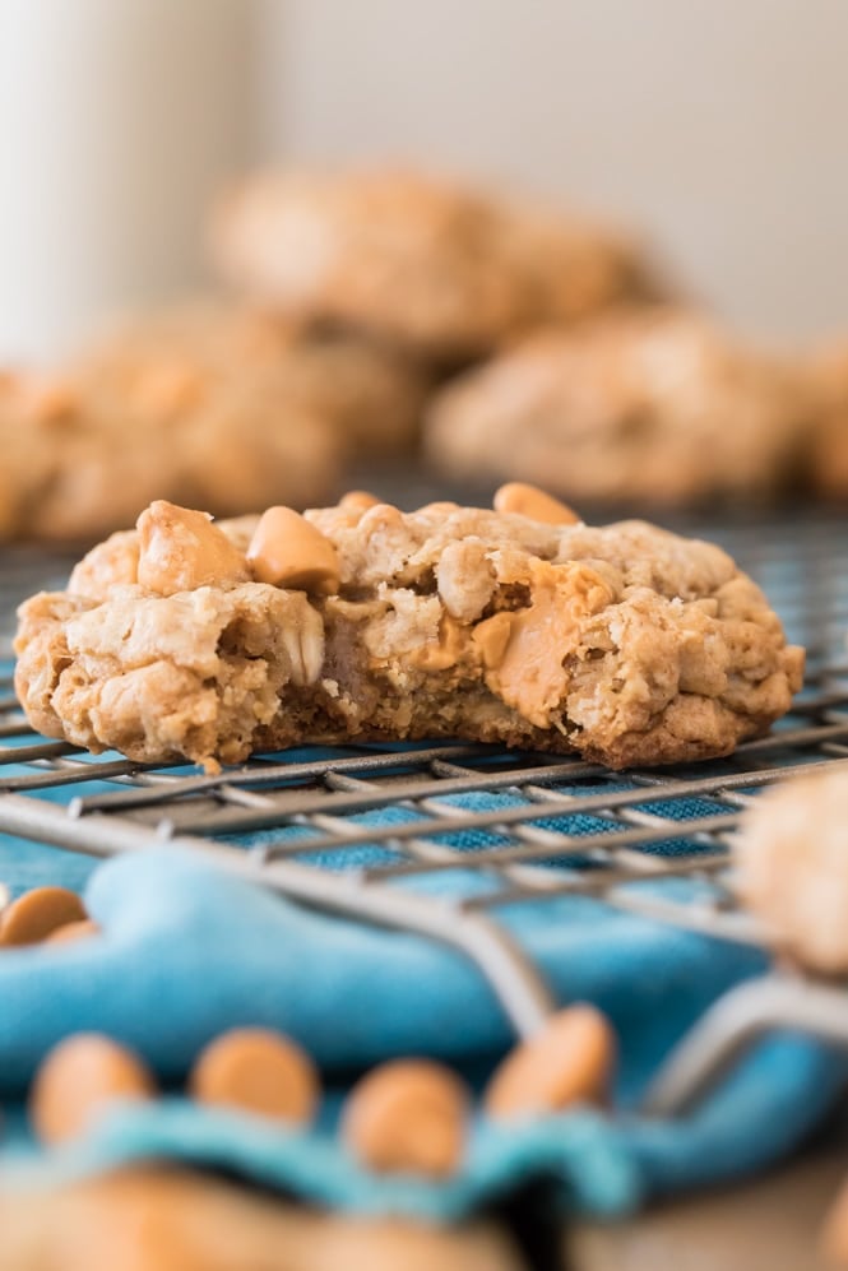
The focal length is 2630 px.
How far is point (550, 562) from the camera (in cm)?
19.9
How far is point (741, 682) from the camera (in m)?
0.202
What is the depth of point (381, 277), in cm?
38.7
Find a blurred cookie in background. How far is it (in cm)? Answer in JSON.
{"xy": [417, 256], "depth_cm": 38.8}
